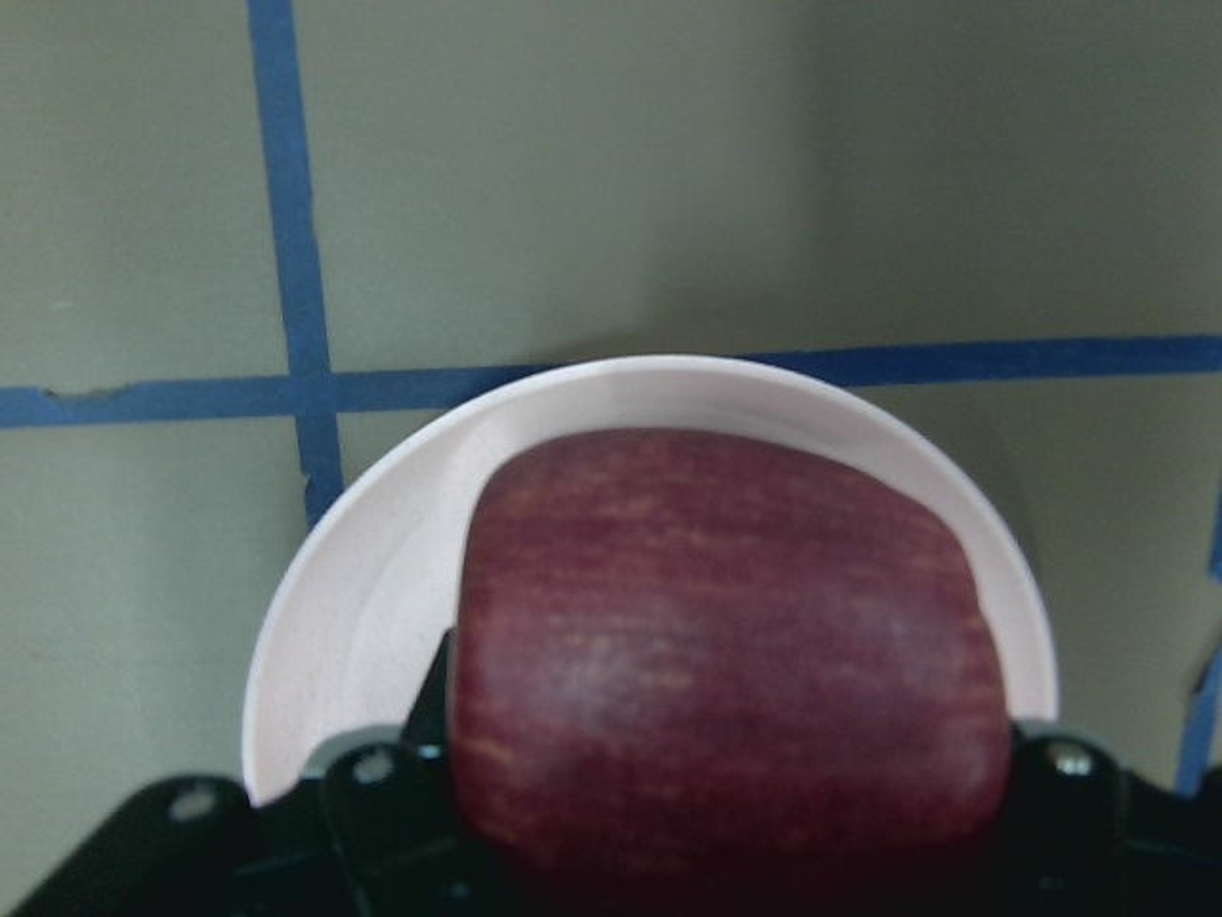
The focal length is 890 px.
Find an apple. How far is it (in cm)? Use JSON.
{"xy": [728, 696], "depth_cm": 11.0}
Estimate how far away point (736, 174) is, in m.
0.211
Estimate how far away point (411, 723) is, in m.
0.118
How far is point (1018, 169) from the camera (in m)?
0.215
